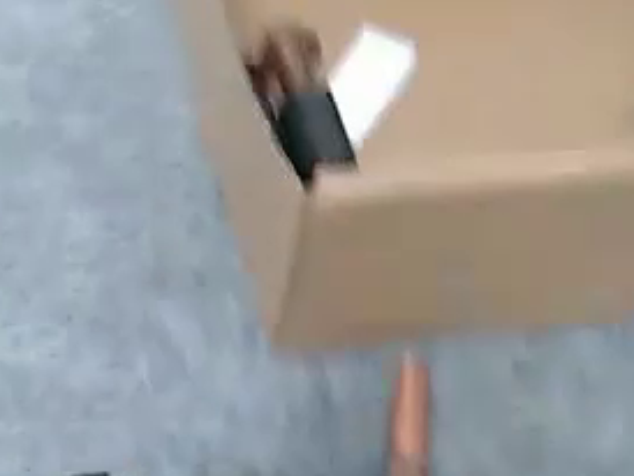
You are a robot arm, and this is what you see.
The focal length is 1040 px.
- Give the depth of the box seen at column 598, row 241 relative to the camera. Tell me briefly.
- Maybe 26.3 cm.
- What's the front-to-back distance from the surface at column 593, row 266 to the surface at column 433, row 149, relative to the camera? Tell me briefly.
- 6.3 cm, approximately.
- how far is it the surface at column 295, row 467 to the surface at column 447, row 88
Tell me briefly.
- roughly 15.1 cm
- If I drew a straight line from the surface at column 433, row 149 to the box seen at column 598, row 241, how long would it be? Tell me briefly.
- ~8.3 cm
